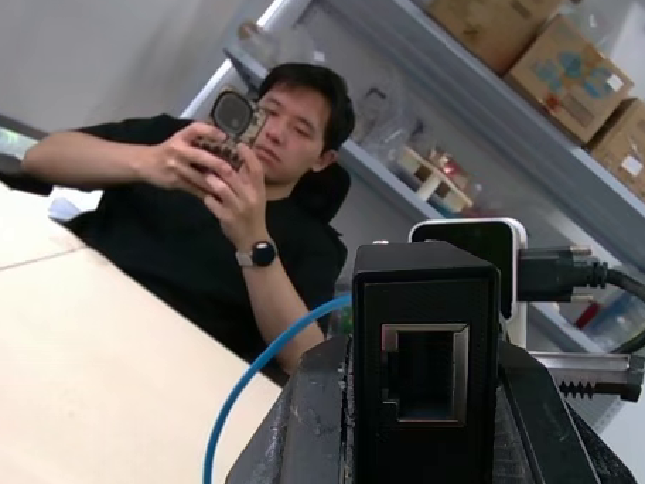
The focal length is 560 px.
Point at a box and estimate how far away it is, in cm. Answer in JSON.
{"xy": [563, 74], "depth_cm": 146.8}
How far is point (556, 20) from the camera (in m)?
1.44
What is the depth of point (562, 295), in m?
0.17
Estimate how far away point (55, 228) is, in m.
0.61
